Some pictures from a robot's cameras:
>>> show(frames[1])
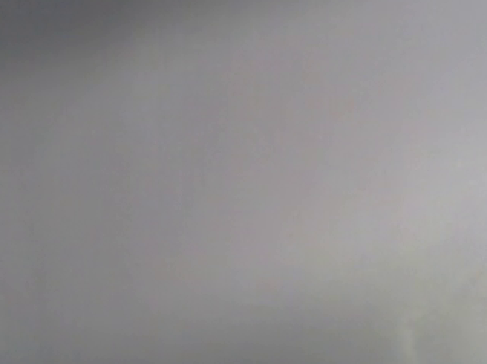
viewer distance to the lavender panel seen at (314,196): 4.7 centimetres
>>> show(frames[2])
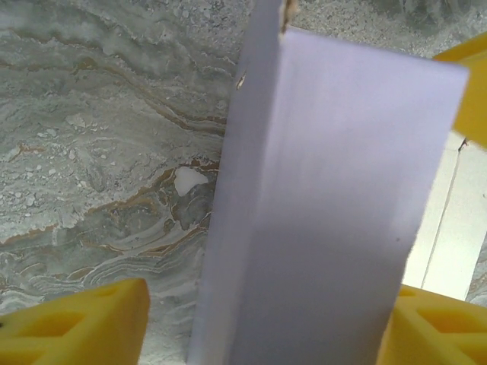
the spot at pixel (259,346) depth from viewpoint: 6.8 centimetres
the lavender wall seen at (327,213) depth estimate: 6.2 centimetres
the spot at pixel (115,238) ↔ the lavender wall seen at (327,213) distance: 17.2 centimetres
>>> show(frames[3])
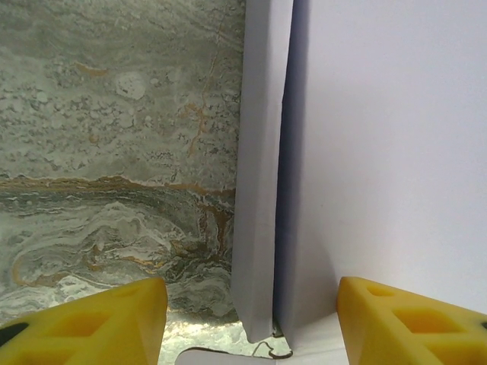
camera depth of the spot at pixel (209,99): 12.1 centimetres
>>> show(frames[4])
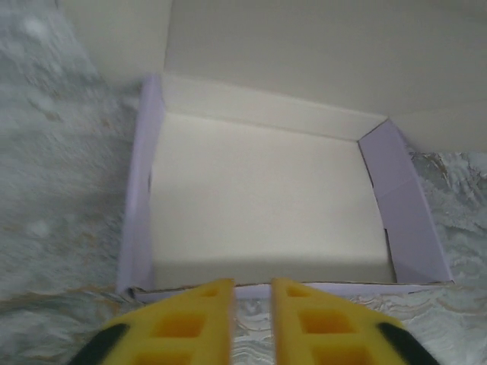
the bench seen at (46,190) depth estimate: 18.3 centimetres
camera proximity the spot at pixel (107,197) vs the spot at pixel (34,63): the spot at pixel (107,197)
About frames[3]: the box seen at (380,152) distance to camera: 10.1 centimetres
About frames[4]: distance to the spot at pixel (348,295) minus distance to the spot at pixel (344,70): 3.2 centimetres
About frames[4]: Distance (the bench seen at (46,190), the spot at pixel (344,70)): 19.5 centimetres
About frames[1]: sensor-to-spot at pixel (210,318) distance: 4.7 centimetres
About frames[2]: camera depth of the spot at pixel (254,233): 6.2 centimetres
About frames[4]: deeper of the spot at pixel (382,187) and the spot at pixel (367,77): the spot at pixel (382,187)
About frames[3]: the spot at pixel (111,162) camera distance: 11.1 centimetres
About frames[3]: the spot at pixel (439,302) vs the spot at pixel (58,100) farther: the spot at pixel (58,100)
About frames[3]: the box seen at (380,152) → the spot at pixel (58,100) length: 11.3 centimetres
